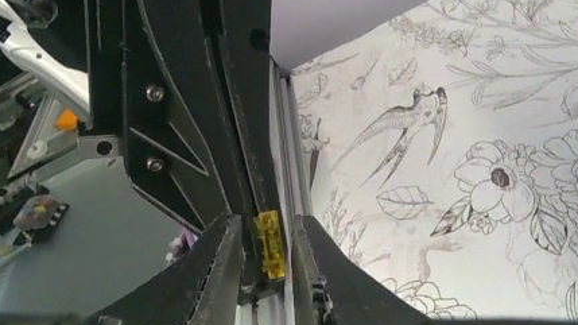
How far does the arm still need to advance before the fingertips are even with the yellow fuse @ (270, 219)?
About 0.009 m.
